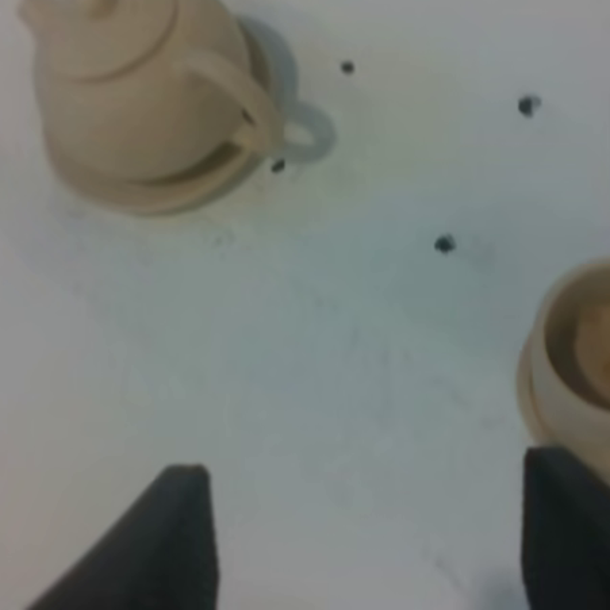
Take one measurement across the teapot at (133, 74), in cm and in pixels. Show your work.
True span ~ 8.6 cm
Edges: (37, 97), (247, 47)
Span in pixels = sqrt((247 - 37)**2 + (97 - 47)**2) = 216 px
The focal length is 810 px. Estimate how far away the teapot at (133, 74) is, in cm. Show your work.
Distance from the camera = focal length * true span / span in pixels = 810 * 8.6 / 216 = 32.2 cm
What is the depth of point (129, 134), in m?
0.319
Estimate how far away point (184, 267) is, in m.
0.352
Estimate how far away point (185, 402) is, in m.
0.326
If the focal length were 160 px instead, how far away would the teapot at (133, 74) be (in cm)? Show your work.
Distance from the camera = focal length * true span / span in pixels = 160 * 8.6 / 216 = 6.4 cm
